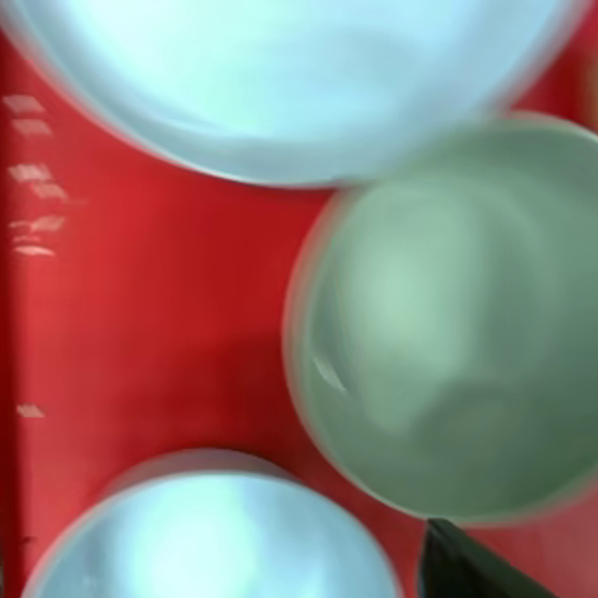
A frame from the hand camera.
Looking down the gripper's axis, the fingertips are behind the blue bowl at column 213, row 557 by 0.097 m.
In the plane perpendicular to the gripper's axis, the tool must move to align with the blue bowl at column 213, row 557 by 0.001 m to the right and 0.103 m down.
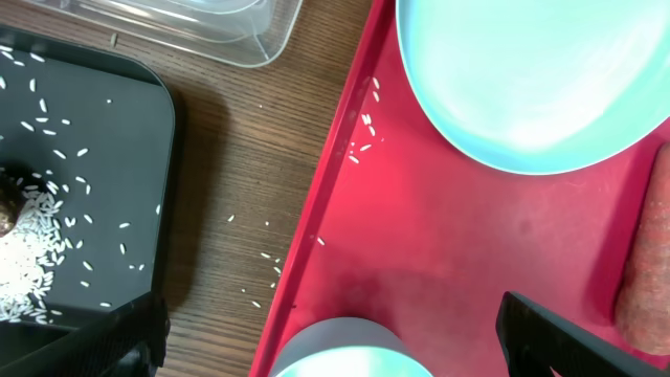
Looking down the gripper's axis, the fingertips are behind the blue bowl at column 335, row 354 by 0.055 m.
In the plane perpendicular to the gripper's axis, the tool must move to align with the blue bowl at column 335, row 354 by 0.001 m to the right and 0.089 m down.
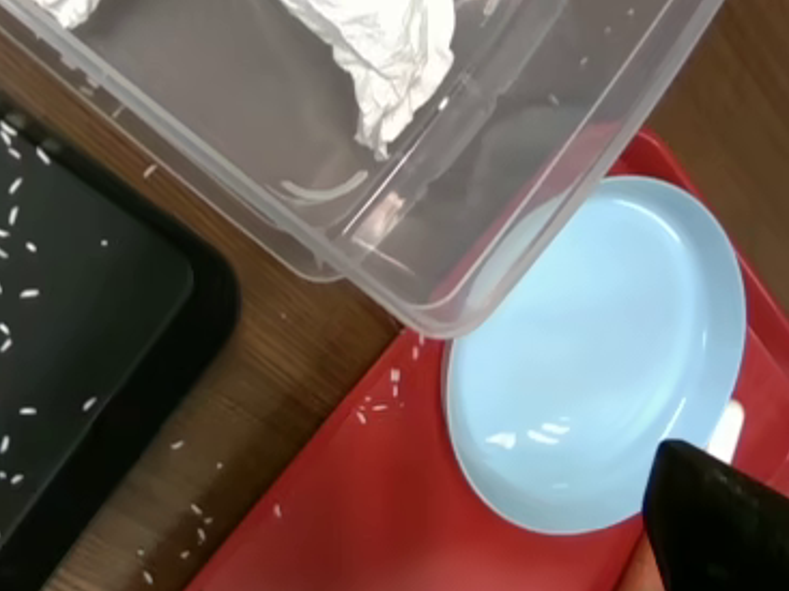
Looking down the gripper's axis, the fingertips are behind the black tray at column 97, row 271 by 0.168 m.
